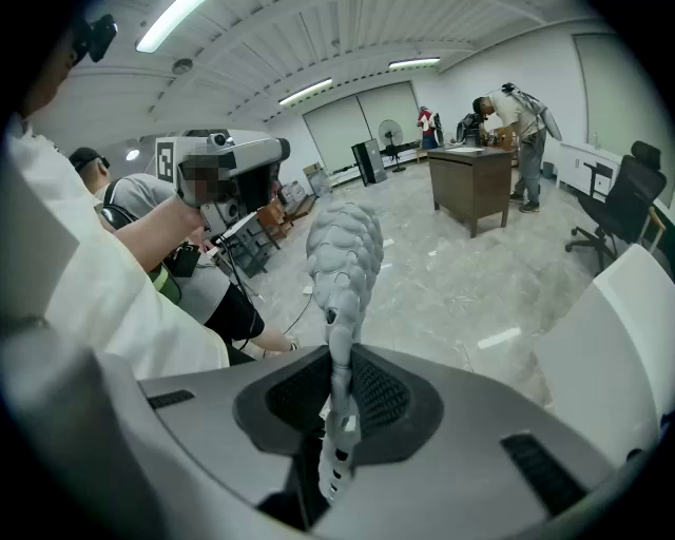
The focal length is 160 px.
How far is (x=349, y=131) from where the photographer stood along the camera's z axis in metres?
3.924

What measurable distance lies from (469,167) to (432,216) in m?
0.860

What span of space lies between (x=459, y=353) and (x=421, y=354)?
0.726 ft

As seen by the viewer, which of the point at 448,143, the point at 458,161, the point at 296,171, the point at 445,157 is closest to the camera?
the point at 458,161

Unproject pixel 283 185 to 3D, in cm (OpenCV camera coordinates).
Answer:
(-187.5, -279.7, 482.1)

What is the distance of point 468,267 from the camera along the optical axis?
1.066 meters

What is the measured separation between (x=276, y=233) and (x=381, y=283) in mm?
2539

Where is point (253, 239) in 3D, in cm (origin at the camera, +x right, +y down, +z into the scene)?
(-154.9, -51.9, 266.2)

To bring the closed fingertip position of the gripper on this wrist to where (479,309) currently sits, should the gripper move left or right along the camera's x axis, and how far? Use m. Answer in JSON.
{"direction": "right", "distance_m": 0.915}

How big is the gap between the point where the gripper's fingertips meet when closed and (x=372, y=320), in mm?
1081

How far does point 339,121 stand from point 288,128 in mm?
1527

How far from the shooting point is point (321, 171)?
4.342 metres

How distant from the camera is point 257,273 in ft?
7.959

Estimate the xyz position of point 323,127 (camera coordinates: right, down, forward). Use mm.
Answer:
(-479, -4249, 3845)

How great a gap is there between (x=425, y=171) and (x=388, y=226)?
250.0 cm

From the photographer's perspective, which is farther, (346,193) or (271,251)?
(346,193)

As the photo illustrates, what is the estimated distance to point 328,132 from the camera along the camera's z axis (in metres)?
3.947

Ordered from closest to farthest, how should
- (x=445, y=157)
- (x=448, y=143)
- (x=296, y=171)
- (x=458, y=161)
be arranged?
(x=458, y=161)
(x=445, y=157)
(x=448, y=143)
(x=296, y=171)

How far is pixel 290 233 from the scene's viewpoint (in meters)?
3.170

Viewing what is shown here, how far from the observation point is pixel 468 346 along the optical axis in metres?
0.713

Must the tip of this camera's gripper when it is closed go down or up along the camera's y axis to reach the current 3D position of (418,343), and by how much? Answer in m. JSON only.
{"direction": "down", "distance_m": 0.404}

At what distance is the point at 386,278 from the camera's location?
1.338m

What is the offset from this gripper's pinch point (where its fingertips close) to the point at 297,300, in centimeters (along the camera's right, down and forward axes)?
(-41.6, 27.0, 148.1)

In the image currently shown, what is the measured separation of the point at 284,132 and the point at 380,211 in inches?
167.25

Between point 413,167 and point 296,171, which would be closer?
point 413,167

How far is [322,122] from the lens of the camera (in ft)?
12.337

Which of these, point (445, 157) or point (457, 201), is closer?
point (445, 157)
